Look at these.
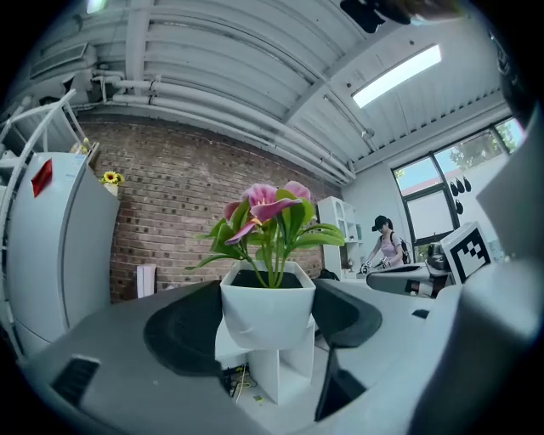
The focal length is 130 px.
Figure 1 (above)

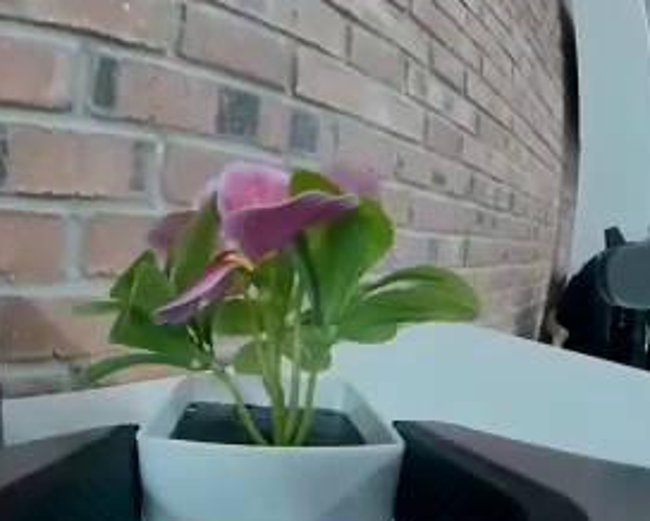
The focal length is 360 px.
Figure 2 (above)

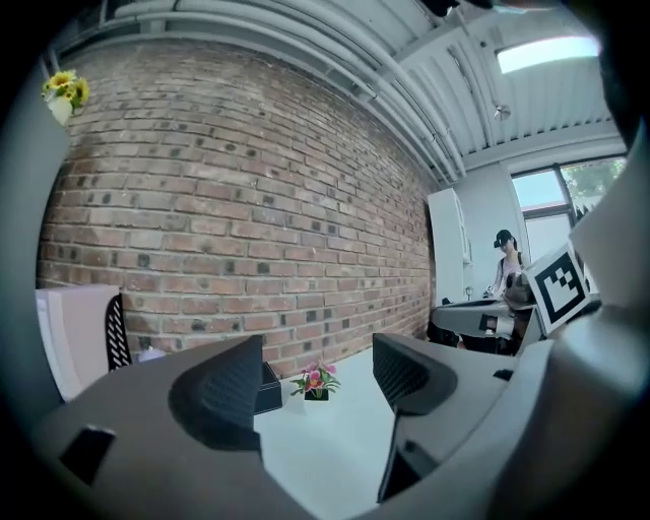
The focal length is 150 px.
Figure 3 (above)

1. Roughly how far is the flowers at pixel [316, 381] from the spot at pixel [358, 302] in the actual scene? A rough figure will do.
44 centimeters.
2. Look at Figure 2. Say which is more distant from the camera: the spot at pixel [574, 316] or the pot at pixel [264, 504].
The spot at pixel [574, 316].
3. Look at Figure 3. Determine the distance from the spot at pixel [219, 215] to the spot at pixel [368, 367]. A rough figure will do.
80 centimeters.
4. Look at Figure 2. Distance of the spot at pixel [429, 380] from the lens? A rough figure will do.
36 centimeters.
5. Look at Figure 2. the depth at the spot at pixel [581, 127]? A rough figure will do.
110 centimeters.
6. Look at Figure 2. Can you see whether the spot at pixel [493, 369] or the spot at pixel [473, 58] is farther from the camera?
The spot at pixel [473, 58].
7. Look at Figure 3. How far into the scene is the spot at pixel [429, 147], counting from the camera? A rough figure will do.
138 centimeters.
